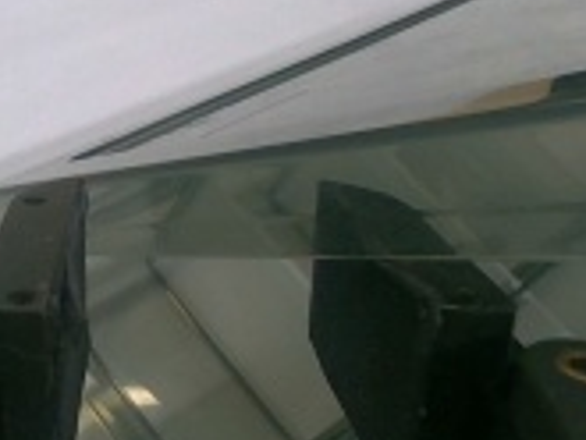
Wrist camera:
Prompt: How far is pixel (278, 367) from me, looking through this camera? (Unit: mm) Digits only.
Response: 193

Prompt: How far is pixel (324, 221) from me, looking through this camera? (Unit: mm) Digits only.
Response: 86

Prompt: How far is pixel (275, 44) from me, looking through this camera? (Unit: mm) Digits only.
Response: 275

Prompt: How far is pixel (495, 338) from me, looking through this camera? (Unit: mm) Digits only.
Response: 77

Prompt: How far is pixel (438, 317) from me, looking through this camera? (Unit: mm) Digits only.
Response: 76

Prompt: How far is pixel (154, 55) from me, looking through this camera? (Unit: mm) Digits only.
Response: 246

